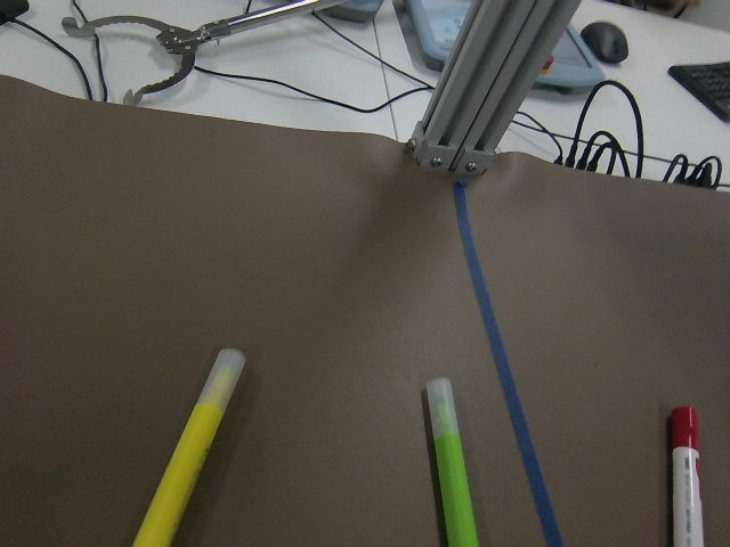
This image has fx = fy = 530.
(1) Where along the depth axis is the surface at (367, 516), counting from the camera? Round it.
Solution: 28 cm
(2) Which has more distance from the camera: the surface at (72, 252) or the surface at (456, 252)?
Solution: The surface at (456, 252)
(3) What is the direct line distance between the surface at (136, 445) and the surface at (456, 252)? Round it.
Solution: 26 cm
